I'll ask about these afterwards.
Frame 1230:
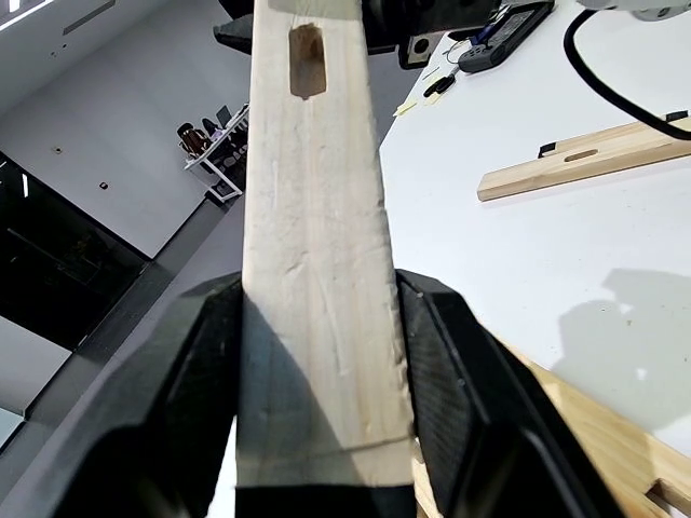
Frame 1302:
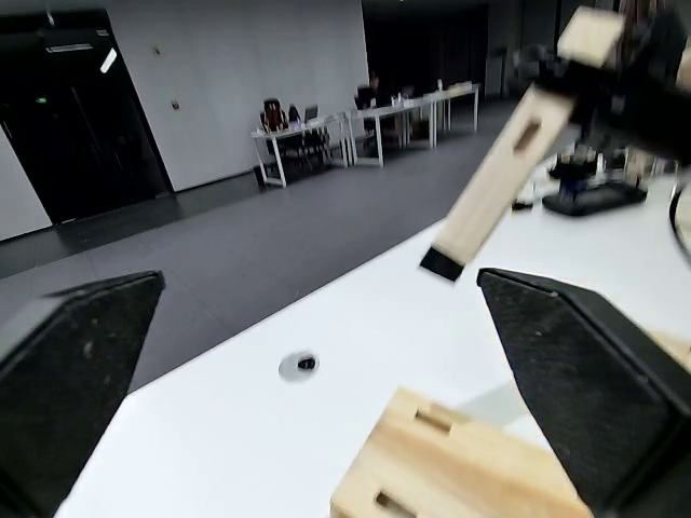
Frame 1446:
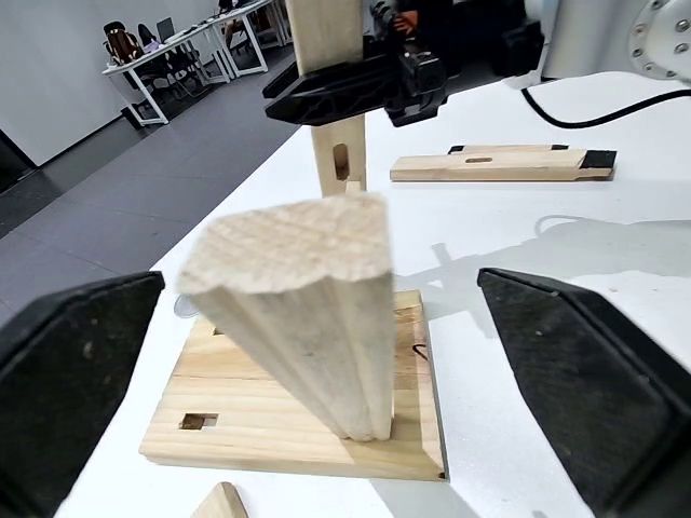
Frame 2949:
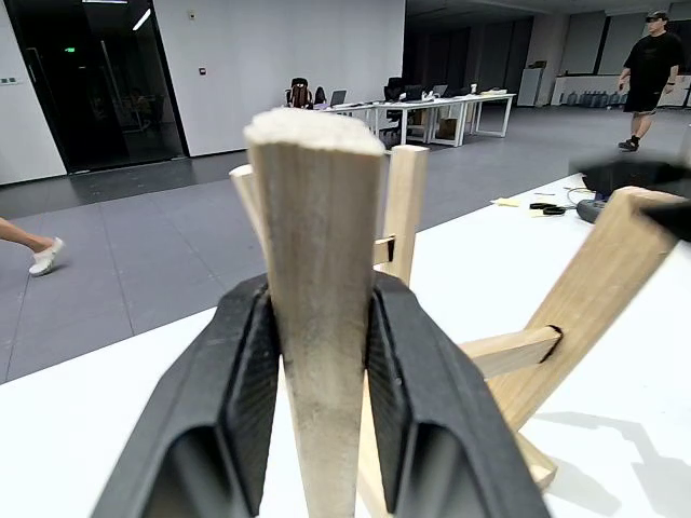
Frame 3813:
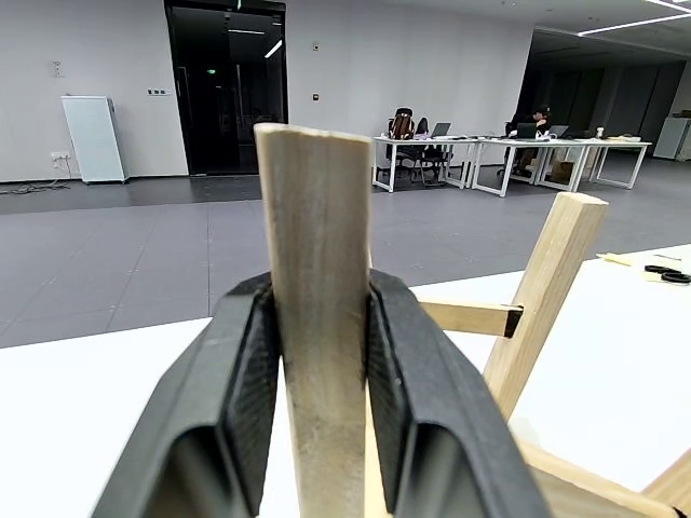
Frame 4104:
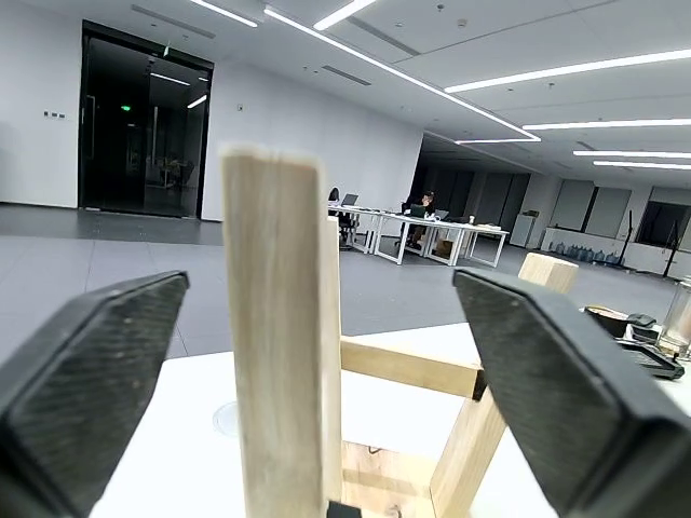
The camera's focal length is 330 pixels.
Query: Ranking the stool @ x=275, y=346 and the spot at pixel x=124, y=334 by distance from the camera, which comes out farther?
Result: the stool @ x=275, y=346
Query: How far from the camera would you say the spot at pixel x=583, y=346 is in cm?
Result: 6.1 cm
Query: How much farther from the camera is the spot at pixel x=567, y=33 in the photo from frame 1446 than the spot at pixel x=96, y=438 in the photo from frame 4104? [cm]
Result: 10.9 cm
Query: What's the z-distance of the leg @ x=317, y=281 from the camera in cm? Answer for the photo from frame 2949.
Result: 7.0 cm
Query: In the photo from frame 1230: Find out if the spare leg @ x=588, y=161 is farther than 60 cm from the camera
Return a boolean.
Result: false
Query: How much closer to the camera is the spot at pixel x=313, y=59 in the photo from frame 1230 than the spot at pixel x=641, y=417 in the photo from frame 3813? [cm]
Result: 20.0 cm
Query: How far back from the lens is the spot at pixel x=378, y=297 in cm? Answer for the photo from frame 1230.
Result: 8.2 cm
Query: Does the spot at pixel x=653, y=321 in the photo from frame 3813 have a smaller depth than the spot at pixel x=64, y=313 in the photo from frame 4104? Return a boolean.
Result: false
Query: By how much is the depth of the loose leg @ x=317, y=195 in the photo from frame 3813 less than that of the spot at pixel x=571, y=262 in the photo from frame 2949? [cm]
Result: 11.8 cm
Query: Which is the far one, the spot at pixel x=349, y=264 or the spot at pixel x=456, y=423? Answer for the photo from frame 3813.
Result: the spot at pixel x=349, y=264
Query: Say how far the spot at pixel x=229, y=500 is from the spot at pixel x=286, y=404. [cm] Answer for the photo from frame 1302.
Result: 12.1 cm
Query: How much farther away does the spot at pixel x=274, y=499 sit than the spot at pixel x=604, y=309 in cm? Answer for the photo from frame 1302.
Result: 25.8 cm
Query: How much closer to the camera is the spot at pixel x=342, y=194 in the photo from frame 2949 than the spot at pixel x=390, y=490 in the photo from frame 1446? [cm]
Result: 15.5 cm
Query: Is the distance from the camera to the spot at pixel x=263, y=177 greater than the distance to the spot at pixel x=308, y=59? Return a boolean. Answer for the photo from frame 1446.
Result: true
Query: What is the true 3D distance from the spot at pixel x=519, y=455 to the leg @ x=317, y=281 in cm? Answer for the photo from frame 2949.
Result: 4.7 cm
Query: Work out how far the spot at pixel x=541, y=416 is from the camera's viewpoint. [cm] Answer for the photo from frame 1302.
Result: 7.2 cm
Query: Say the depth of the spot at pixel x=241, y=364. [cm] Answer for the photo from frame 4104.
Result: 11.1 cm
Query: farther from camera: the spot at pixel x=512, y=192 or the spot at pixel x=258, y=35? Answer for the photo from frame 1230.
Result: the spot at pixel x=512, y=192
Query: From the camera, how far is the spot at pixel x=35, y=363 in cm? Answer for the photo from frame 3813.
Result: 36.5 cm
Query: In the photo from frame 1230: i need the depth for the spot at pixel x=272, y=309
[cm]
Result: 8.1 cm
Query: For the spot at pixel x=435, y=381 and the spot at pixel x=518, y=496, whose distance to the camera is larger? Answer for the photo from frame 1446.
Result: the spot at pixel x=435, y=381
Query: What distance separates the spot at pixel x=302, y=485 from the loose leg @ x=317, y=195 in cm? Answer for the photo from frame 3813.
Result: 8.9 cm
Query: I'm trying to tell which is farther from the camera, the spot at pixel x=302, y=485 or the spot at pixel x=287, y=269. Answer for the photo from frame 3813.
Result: the spot at pixel x=302, y=485
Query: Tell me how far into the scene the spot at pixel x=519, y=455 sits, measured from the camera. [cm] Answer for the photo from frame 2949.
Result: 5.3 cm
